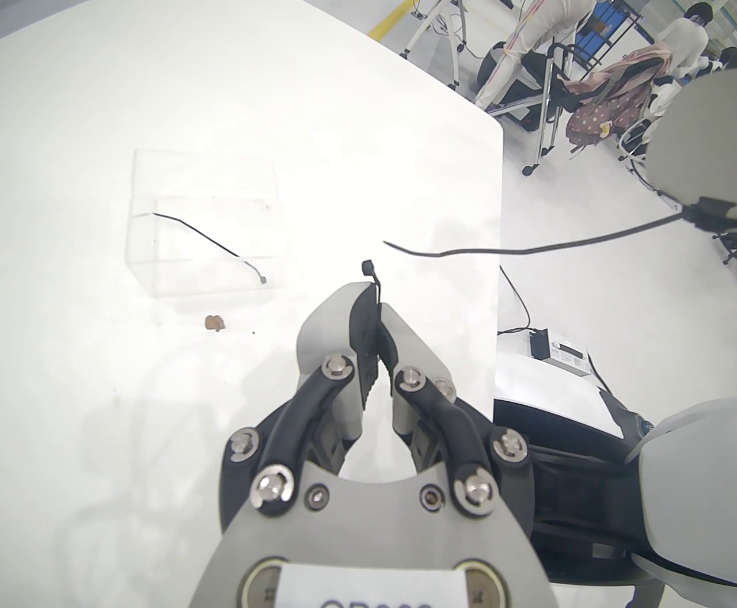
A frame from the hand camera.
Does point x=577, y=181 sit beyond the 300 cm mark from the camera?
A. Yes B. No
B. No

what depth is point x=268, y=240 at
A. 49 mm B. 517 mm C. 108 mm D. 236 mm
D. 236 mm

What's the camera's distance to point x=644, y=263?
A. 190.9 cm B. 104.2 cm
A. 190.9 cm

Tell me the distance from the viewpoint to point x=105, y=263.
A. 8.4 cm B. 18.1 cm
B. 18.1 cm

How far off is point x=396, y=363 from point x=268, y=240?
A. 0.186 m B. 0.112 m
A. 0.186 m

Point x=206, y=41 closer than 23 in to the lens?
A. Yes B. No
A. Yes

